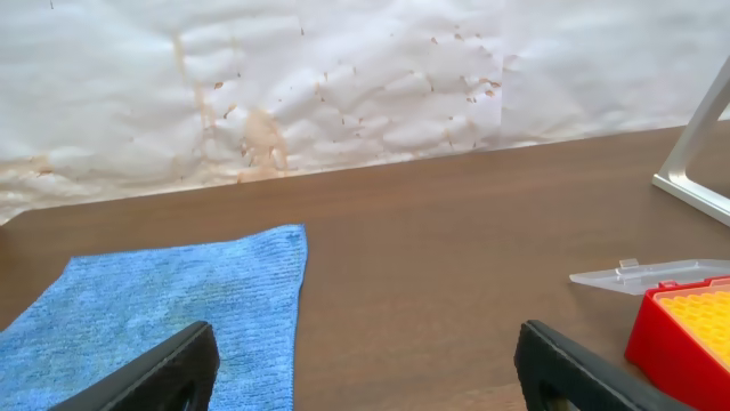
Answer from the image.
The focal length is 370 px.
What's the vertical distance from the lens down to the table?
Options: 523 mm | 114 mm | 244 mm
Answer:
244 mm
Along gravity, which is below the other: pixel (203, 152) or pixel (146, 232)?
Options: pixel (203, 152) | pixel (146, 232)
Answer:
pixel (146, 232)
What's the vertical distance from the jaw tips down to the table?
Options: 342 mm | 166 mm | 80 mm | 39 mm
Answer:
166 mm
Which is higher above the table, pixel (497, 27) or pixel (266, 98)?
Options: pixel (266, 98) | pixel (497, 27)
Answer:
pixel (497, 27)
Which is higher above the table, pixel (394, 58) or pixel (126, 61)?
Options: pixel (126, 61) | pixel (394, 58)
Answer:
pixel (126, 61)
